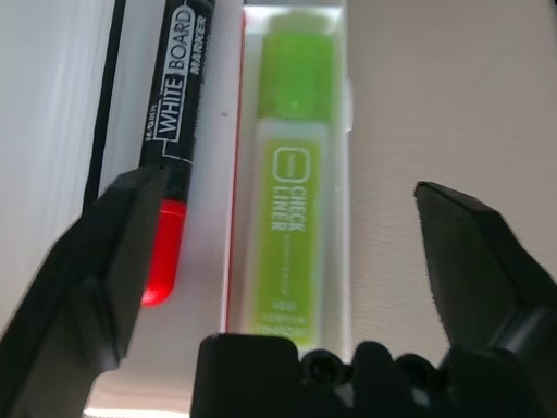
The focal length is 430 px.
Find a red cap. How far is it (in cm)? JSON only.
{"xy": [165, 253], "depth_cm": 13.4}
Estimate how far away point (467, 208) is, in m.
0.095
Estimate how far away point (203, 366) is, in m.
0.062
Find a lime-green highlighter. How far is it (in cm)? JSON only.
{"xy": [291, 193], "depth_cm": 13.7}
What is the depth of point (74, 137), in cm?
14.1
